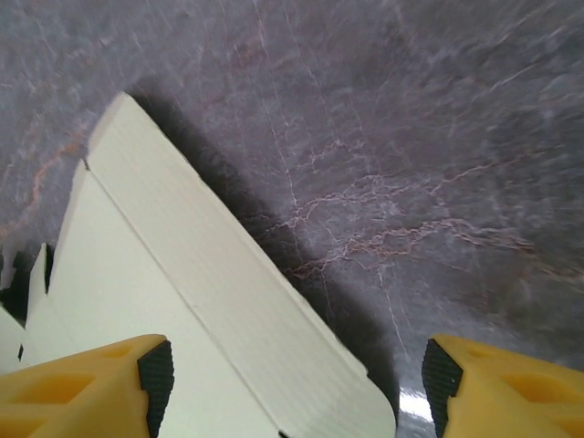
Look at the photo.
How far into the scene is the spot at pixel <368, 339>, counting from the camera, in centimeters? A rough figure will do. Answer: 12 cm
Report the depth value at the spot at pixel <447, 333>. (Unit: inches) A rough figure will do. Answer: 4 in
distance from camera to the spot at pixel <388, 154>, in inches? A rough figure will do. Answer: 4 in
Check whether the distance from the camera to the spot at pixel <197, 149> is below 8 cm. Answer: no
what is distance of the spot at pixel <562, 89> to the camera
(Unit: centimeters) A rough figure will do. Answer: 8 cm
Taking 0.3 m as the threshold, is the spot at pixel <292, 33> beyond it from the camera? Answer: no
